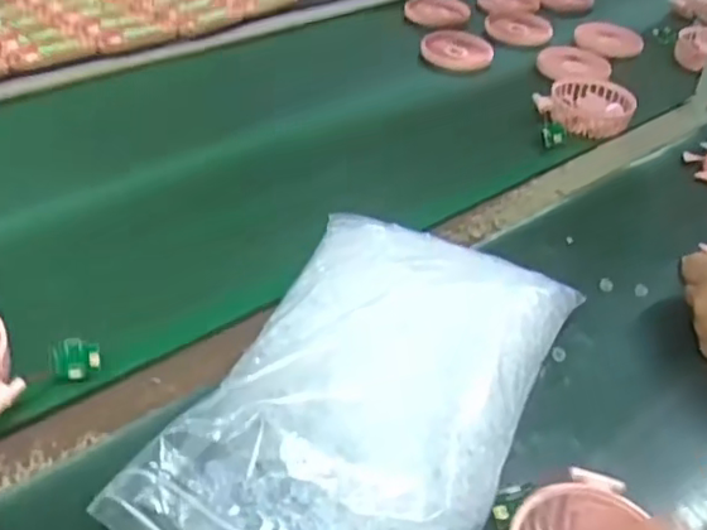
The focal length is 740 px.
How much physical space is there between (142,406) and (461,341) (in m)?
0.21

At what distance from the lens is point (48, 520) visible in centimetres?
40.1

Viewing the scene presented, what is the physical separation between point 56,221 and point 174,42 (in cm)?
35.5

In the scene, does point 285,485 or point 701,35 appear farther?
point 701,35

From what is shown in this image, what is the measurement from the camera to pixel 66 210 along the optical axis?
63.7 centimetres

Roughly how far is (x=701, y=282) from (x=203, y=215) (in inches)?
15.72

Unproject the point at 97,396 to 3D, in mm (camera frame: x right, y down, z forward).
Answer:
(-163, 84, 472)

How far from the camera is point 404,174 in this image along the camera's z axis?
2.236 ft

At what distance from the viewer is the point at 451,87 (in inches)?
34.85

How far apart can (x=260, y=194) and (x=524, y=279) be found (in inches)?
9.44

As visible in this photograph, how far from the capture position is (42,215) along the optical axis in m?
0.63

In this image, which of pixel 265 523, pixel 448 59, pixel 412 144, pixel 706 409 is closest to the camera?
pixel 265 523

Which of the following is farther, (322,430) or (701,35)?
(701,35)

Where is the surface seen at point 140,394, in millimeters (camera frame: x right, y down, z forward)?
(-137, 83, 476)

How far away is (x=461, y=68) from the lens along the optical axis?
923 mm

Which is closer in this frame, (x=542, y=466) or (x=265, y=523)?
(x=265, y=523)

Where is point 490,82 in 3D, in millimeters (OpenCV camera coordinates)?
(168, -223, 904)

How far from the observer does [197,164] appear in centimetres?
66.1

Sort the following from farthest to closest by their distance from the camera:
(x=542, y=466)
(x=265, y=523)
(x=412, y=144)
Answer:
1. (x=412, y=144)
2. (x=542, y=466)
3. (x=265, y=523)

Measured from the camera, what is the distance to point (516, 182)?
71.5 centimetres

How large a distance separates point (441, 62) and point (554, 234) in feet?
1.18

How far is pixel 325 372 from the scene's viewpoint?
0.45 metres

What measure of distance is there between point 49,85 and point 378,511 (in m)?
0.65
